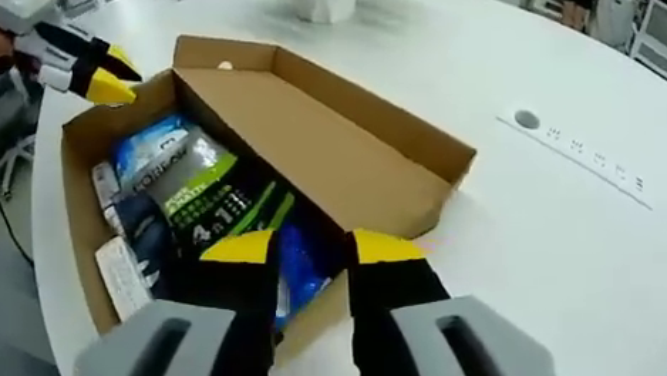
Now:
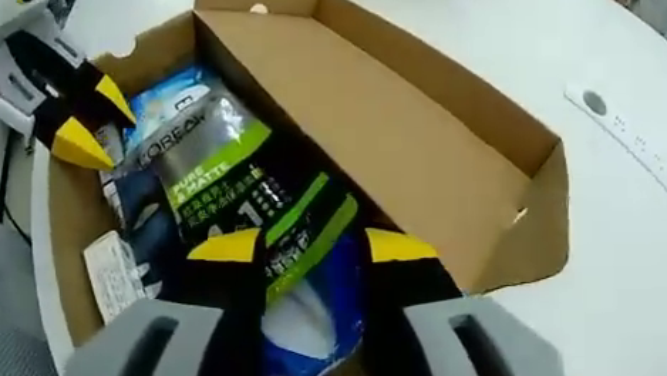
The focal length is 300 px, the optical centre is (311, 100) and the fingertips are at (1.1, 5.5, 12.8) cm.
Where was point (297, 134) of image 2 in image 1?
[257, 159]
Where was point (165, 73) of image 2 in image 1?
[150, 120]
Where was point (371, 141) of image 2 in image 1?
[309, 162]
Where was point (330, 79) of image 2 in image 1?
[281, 120]
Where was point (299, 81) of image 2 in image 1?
[257, 123]
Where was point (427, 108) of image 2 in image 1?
[362, 139]
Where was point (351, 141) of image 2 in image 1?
[293, 162]
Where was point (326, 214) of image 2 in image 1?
[274, 208]
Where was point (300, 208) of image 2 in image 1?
[257, 207]
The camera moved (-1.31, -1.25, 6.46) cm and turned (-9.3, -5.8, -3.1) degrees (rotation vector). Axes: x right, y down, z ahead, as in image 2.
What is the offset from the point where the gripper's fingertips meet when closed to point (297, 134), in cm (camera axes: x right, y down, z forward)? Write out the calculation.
Match in image 1: (257, 159)
Lens distortion: small
Without the rotation = (257, 159) rotated by (9.3, 5.8, 3.1) degrees = (287, 107)
Disparity in y = 107 - 134 = -27 px
Pixels from centre = 107 - 100 = 7 px
Depth = (focal length * move down - pixels from centre * move ahead) / disparity = (300 * (-1.25) - 7 * 6.46) / (-27) = (-375 - 45.22) / (-27) = -420.22 / (-27) = 15.6 cm
Right of the camera = (x - centre x) * depth / focal length = (297 - 311) * 15.6 / 300 = -0.7 cm
Down from the camera = (y - centre y) * depth / focal length = (134 - 100) * 15.6 / 300 = 1.8 cm
From the fingertips = (right, down, depth) - fingertips = (-0.7, 1.8, 15.6) - (1.1, 5.5, 12.8) = (-1.8, -3.7, 2.8) cm
Between the fingers? no
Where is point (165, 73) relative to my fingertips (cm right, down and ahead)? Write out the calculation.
Match in image 1: (150, 120)
Lens distortion: too large to triangulate
Depth ≈ 27.1 cm
Right of the camera ≈ -14.3 cm
Down from the camera ≈ -2.7 cm
From the fingertips = (right, down, depth) - fingertips = (-14.3, -2.7, 27.1) - (1.1, 5.5, 12.8) = (-15.4, -8.2, 14.3) cm
Between the fingers? no
